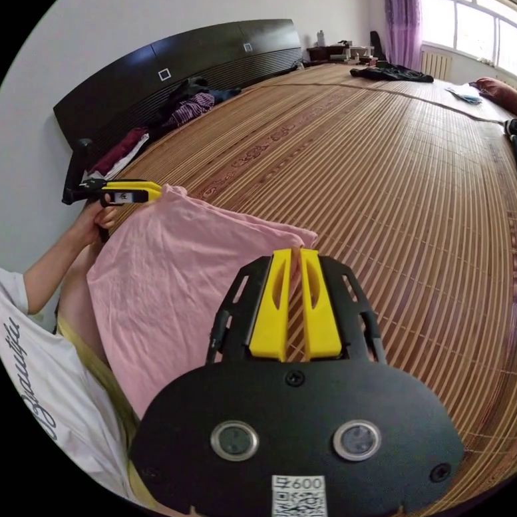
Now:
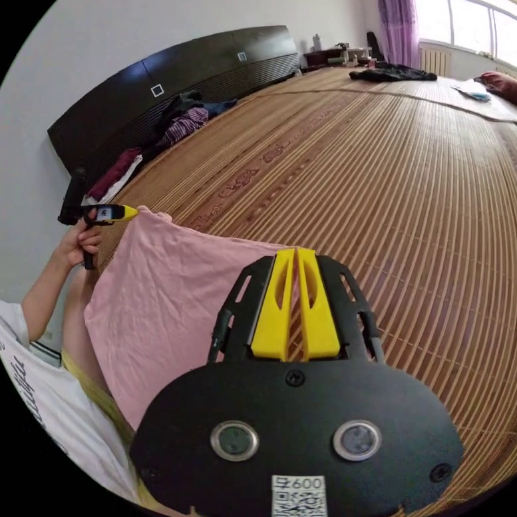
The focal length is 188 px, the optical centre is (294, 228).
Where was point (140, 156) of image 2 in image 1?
[147, 135]
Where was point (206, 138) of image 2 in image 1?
[213, 121]
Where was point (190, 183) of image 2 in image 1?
[202, 157]
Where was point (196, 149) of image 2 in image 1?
[205, 130]
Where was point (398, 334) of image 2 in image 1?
[384, 264]
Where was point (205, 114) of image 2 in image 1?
[211, 100]
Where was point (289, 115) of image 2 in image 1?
[293, 104]
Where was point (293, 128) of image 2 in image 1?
[297, 115]
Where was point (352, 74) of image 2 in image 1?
[353, 72]
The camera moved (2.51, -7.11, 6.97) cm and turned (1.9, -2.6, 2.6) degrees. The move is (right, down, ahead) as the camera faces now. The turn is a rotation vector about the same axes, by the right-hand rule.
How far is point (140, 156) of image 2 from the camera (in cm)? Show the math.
In image 1: (147, 135)
Lens distortion: too large to triangulate
Estimated depth ≈ 82.7 cm
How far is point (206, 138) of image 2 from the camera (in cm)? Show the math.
In image 1: (213, 121)
Lens distortion: too large to triangulate
Estimated depth ≈ 80.2 cm
